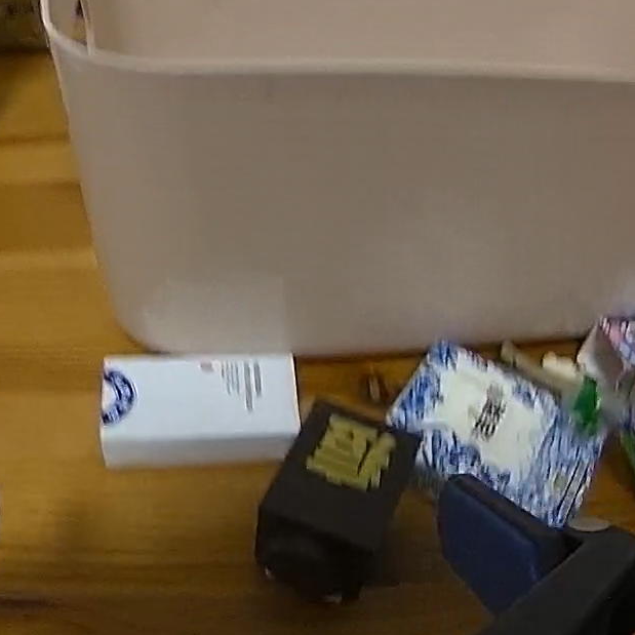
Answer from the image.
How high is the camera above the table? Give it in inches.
It's 7.8 inches up.

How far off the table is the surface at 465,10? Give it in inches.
It's 1.9 inches up.

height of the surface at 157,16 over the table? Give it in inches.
Its height is 1.9 inches.

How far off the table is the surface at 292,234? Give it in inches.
It's 2.6 inches up.

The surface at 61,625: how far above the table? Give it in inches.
It's 0.0 inches up.

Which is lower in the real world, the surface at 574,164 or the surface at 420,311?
It's the surface at 420,311.

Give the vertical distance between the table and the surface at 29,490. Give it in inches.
Its height is 0.0 inches.

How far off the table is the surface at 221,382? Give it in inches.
It's 0.6 inches up.

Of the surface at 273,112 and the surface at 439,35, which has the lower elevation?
It's the surface at 439,35.

